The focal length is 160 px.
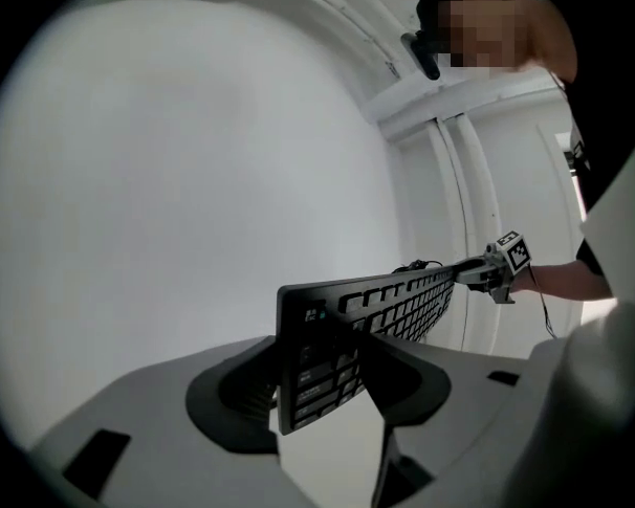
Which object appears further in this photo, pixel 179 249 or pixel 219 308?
pixel 219 308

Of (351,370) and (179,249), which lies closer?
(351,370)

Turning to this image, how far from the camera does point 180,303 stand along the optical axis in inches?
10.37

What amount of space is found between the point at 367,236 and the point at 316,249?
0.277 m

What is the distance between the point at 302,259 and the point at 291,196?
0.188 m

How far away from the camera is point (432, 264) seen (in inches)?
36.74

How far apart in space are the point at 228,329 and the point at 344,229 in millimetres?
475

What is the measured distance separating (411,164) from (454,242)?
2.222ft

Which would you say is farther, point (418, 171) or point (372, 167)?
point (418, 171)

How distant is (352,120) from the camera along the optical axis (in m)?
0.686

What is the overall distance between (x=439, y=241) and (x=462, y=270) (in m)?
0.736

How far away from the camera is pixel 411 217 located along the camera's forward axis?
3.294 feet

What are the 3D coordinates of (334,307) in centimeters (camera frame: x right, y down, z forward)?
(1.1, 3.4, 9.8)

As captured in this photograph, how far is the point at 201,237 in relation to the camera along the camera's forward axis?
0.989 feet

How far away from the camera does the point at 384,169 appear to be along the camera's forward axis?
32.42 inches

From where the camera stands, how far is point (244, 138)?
0.362m

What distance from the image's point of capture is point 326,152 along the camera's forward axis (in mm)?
546

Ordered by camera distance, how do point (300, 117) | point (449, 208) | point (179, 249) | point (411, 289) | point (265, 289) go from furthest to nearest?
point (449, 208), point (300, 117), point (265, 289), point (179, 249), point (411, 289)

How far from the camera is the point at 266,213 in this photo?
398 mm

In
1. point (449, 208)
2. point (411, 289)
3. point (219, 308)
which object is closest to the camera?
point (411, 289)

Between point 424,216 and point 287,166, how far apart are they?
0.984 m

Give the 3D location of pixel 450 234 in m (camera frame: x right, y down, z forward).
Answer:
(0.844, -0.128, 0.833)

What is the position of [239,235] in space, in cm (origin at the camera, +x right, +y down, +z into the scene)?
(-18.6, -4.5, 35.3)
